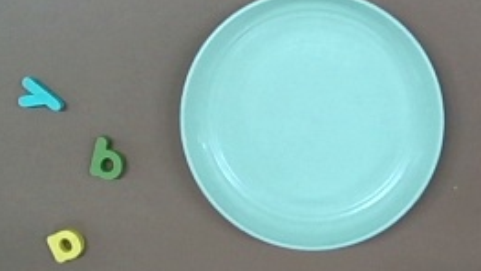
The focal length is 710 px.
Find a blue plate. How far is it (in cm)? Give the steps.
Pixel: (313, 119)
Endpoints: (181, 119), (443, 119)
Size in the image = 443 - 181 = 262 px
Real size ≈ 19.7 cm
Distance = focal length × real size / size in the image = 710 × 19.7 / 262 = 53.4 cm
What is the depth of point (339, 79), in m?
0.548
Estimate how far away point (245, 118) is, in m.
0.553
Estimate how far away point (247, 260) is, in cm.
58.1
